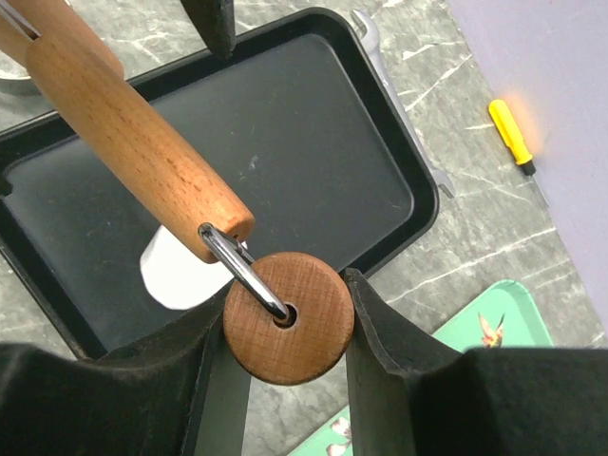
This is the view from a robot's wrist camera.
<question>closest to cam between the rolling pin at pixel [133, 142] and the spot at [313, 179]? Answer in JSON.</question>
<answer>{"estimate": "rolling pin at pixel [133, 142]"}</answer>
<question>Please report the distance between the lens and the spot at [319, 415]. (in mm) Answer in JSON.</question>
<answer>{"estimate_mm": 375}</answer>
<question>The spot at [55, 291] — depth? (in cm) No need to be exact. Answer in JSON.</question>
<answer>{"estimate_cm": 30}</answer>
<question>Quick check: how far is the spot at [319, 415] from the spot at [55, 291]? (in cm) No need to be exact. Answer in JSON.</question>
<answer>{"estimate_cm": 24}</answer>
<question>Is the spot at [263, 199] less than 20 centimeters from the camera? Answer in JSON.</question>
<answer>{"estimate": false}</answer>
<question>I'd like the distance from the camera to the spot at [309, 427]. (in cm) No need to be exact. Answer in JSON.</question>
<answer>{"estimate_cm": 37}</answer>
